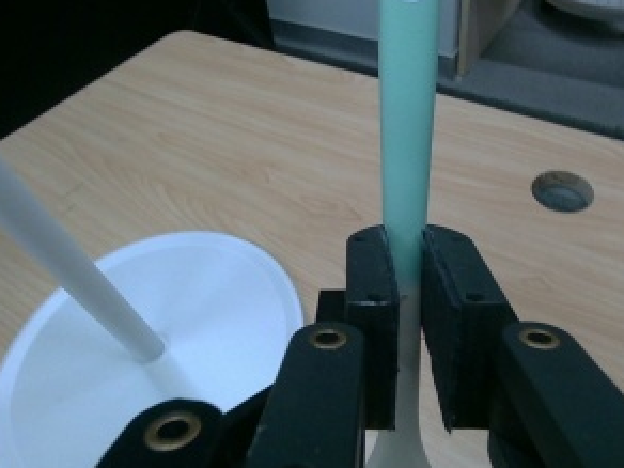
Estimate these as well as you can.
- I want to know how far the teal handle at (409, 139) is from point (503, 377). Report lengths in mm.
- Approximately 45 millimetres.
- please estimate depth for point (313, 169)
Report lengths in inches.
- Approximately 17.1 inches.
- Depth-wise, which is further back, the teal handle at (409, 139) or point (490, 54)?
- Point (490, 54).
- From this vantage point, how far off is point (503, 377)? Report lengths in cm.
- Approximately 6.8 centimetres.
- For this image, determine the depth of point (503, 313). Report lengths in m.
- Approximately 0.072 metres.
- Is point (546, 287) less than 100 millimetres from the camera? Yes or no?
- No.
